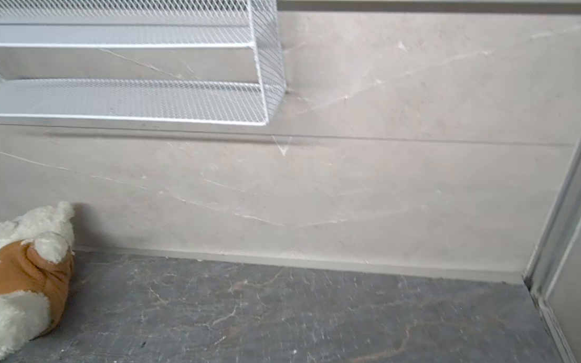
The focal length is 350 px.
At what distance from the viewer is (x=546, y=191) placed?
0.50m

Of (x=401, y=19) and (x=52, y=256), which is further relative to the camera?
(x=52, y=256)

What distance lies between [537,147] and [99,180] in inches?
28.43

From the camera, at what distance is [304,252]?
660 mm

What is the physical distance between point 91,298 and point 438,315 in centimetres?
56.6

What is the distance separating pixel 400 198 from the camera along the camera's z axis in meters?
0.56

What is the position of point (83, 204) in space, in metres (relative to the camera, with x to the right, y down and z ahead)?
(-0.376, 0.045, 0.720)

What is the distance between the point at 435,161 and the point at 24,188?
73.7 cm

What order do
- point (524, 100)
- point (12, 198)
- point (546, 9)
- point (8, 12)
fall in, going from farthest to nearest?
point (12, 198) → point (8, 12) → point (524, 100) → point (546, 9)

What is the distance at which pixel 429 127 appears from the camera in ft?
1.63

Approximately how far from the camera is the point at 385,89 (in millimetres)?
490

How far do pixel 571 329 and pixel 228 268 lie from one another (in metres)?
0.57

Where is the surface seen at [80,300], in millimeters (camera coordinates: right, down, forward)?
(-338, 186, 623)

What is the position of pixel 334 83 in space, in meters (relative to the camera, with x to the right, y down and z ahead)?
(0.065, -0.127, 0.503)

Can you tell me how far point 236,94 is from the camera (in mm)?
500

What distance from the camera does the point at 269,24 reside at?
16.85 inches

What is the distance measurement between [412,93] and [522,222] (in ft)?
0.92

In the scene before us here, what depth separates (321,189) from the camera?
0.59 meters

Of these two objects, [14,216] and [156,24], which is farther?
[14,216]

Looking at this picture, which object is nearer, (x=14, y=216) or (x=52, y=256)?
(x=52, y=256)

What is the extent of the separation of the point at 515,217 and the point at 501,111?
177 millimetres

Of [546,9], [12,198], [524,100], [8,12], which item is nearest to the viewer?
[546,9]

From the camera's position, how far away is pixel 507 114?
463 millimetres
